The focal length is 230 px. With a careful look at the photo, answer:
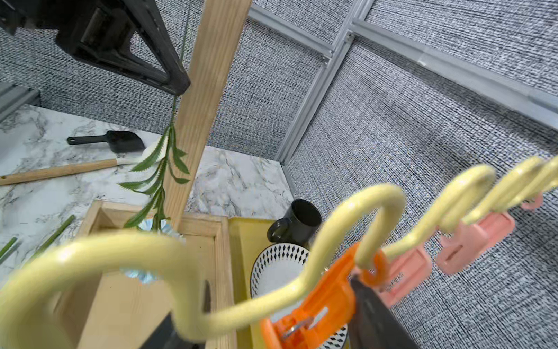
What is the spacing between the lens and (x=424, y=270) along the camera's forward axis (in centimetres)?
10.0

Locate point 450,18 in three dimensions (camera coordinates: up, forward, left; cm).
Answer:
(28.0, 43.2, -32.9)

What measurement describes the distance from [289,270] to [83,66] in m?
0.709

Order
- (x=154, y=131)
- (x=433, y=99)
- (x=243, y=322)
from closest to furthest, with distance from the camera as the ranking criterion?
1. (x=243, y=322)
2. (x=433, y=99)
3. (x=154, y=131)

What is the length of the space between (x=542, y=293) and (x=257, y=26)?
28.24 inches

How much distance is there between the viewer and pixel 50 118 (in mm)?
556

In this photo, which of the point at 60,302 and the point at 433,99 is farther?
the point at 433,99

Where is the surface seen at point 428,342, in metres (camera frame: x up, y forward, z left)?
(-0.245, 0.382, -0.236)

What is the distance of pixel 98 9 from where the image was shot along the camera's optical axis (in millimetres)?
153

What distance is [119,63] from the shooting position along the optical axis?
178 mm

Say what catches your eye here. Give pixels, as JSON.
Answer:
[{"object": "clothes hanger", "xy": [377, 197]}, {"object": "orange clip", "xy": [313, 304]}]

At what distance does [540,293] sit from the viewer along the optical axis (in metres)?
0.280

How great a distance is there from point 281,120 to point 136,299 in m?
0.626

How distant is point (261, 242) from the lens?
0.566 meters

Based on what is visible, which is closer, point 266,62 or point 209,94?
point 209,94

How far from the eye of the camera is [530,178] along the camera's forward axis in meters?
0.123

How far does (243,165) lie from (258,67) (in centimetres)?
28.7

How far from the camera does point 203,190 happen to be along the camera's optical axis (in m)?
0.609
